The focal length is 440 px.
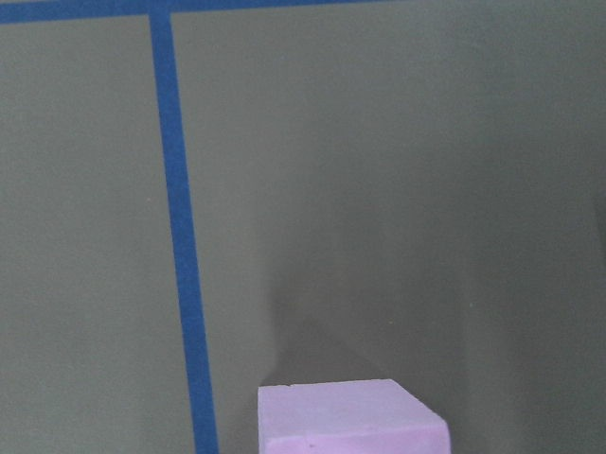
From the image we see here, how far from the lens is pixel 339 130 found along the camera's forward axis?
0.210 metres

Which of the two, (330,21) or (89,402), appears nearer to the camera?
(89,402)

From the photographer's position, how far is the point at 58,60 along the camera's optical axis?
0.647 ft

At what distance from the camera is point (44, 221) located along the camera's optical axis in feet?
0.631

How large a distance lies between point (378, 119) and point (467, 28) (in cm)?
6.8

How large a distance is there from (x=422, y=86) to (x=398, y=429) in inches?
6.17

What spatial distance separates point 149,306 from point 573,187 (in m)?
0.215

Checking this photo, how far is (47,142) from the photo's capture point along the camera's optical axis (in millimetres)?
195

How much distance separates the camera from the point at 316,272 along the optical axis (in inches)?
8.04

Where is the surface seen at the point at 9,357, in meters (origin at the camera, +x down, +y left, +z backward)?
(0.055, 0.126, -0.187)

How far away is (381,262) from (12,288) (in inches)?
6.44

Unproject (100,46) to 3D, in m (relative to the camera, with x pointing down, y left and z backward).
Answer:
(-0.083, 0.092, -0.200)

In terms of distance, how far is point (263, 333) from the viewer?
20.0 cm

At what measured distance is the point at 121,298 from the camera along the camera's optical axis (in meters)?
0.194

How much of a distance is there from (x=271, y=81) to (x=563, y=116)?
0.492 feet

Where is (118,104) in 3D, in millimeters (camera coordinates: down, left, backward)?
(-56, 83, -199)

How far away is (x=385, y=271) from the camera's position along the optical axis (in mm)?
208

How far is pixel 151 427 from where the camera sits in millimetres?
192

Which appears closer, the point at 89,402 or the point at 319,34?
the point at 89,402

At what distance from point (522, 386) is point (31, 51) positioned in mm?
277
